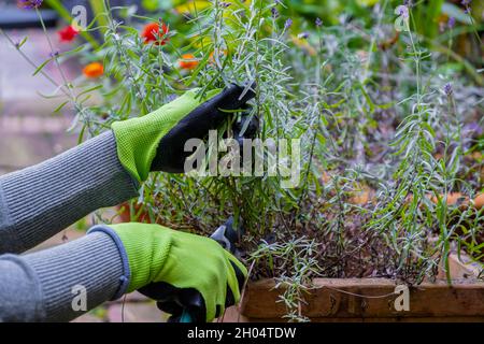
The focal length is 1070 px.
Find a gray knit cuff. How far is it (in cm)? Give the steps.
Pixel: (79, 275)
Endpoints: (42, 291), (122, 256)
Size in the image = sqrt((122 - 42)**2 + (291 - 256)**2) = 87 px
True size ~ 8.8 cm
Distance = focal length * true size / size in the image = 1070 * 8.8 / 87 = 108.2 cm
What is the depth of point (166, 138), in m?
1.204
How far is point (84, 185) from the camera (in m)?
1.182
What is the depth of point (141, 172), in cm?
122.0
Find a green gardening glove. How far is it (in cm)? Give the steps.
Pixel: (181, 264)
Endpoints: (98, 229), (240, 289)
Size in the image = sqrt((240 - 98)**2 + (289 - 229)**2) = 154 px
True size ~ 16.5 cm
Distance = focal length * true size / size in the image = 1070 * 16.5 / 154 = 114.6 cm
